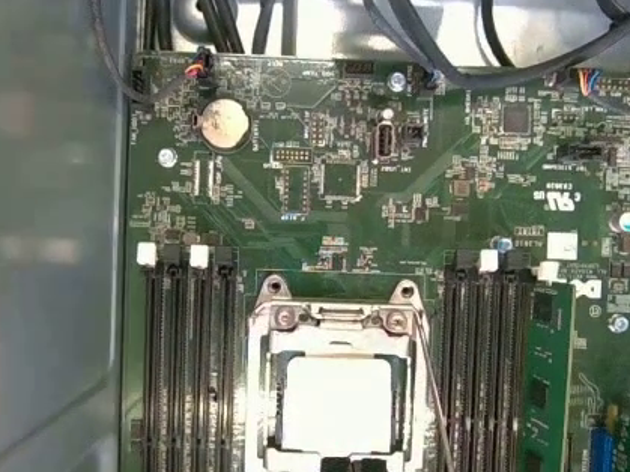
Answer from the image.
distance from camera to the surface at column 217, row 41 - 26 cm
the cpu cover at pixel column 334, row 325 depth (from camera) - 25 cm
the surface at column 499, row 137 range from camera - 25 cm
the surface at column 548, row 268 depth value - 23 cm
